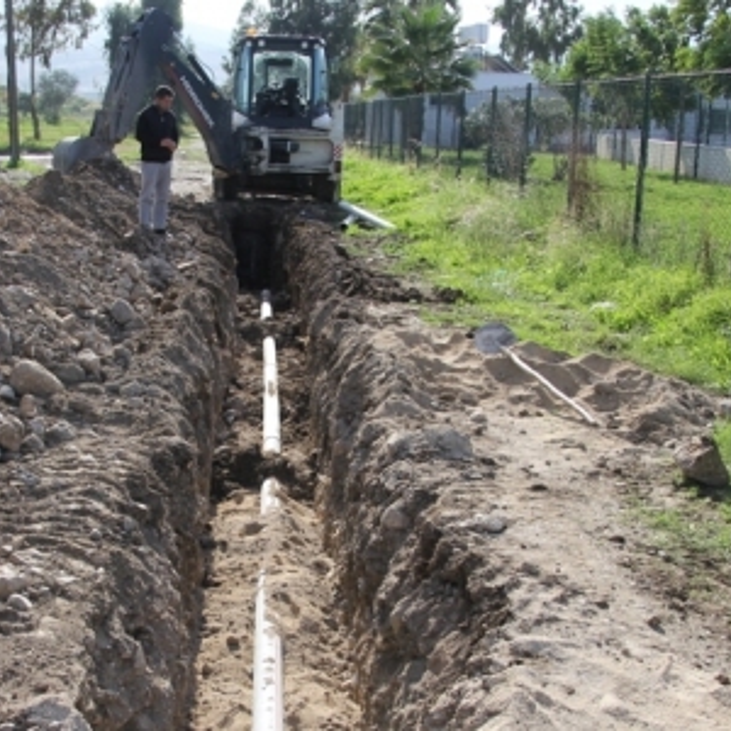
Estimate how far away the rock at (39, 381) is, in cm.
737.1
